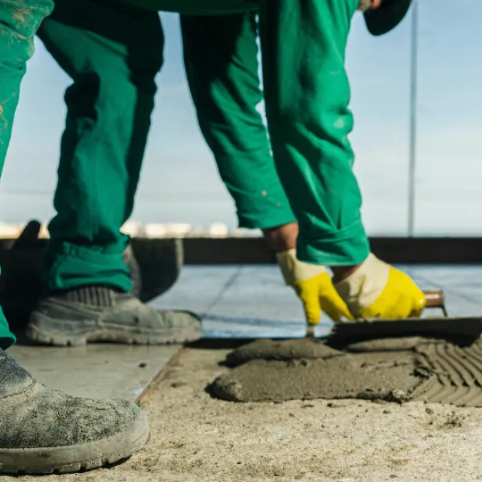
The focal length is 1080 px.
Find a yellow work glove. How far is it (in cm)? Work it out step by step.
Pixel: (381, 292)
Opposite edges: (336, 281), (426, 303)
Size in the image = sqrt((426 - 336)^2 + (303 - 281)^2) = 93 px
Physical size: about 12.3 cm
Depth = focal length * physical size / size in the image = 1080 * 12.3 / 93 = 142.8 cm
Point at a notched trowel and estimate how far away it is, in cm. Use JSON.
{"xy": [413, 326], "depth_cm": 144.4}
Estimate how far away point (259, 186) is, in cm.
163.8
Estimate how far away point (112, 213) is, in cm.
160.2
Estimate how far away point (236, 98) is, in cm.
168.6
